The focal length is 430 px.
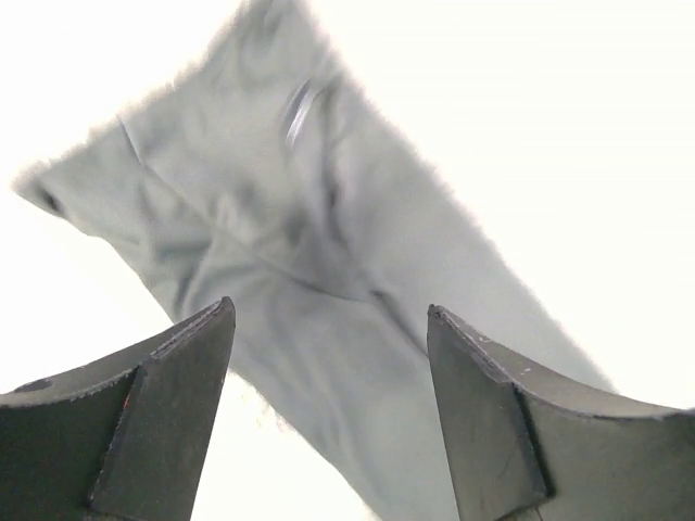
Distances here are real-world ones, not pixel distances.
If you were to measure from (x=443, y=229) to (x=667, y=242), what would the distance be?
215 mm

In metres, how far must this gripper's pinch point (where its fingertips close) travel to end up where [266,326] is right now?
0.15

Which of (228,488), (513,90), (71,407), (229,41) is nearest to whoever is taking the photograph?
(71,407)

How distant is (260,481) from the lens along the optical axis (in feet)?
0.92

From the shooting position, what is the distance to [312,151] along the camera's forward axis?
0.31 metres

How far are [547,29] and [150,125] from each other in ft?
1.12

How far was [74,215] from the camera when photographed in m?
0.28

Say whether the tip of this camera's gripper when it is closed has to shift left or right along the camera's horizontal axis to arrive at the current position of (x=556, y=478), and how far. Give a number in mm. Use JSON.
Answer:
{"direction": "right", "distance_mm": 36}

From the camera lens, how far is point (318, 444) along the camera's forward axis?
0.954ft

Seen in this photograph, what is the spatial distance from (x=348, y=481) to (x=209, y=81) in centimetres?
29.8

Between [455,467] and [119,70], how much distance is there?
32.0 cm

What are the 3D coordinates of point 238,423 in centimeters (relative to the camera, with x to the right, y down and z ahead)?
(-7.1, 10.7, 28.1)

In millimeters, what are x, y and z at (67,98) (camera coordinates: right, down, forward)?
(-187, -111, 283)

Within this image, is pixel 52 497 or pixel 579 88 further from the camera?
pixel 579 88

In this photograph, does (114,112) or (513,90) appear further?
(513,90)

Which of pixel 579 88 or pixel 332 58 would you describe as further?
pixel 579 88

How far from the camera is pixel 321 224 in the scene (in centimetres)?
30.9

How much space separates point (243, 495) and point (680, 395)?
1.193 ft

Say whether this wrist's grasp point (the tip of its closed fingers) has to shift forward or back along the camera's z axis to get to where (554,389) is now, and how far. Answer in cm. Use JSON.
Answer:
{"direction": "back", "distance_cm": 7.2}

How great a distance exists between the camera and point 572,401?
6.9 centimetres

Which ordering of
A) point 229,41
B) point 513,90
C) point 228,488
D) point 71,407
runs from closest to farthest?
point 71,407 → point 228,488 → point 229,41 → point 513,90

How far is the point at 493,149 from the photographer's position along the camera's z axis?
1.136 feet

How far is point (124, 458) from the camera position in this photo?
0.256 ft

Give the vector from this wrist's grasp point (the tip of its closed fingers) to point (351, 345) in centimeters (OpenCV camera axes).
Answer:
(1.0, 4.1, 15.4)

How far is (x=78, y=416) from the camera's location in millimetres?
64

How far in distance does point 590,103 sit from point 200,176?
0.34m

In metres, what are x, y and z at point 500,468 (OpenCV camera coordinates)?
(0.029, 0.038, 0.079)
